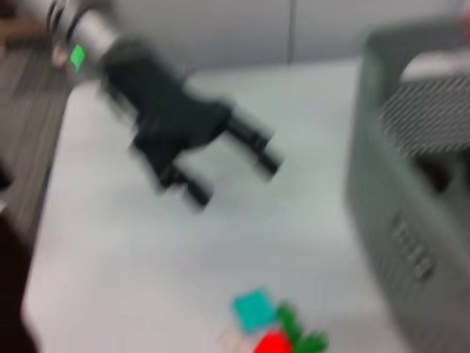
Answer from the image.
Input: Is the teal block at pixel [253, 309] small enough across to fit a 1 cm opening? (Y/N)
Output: N
